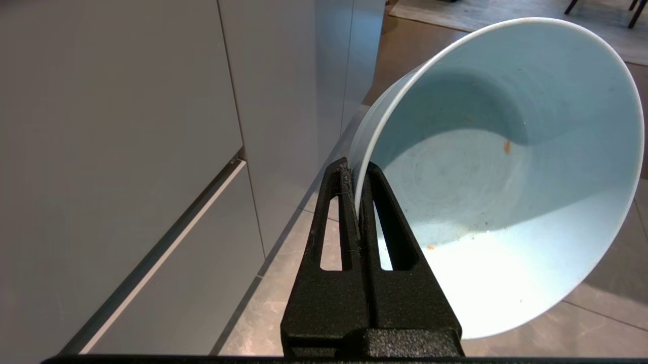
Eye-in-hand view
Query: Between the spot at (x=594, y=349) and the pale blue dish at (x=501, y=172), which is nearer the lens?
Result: pale blue dish at (x=501, y=172)
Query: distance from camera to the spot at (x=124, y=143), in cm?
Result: 29.8
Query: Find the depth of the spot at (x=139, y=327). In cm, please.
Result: 39.0
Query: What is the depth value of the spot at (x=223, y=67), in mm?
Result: 394
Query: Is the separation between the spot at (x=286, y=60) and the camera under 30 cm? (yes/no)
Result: no
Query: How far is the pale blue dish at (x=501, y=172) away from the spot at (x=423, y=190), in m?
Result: 0.047
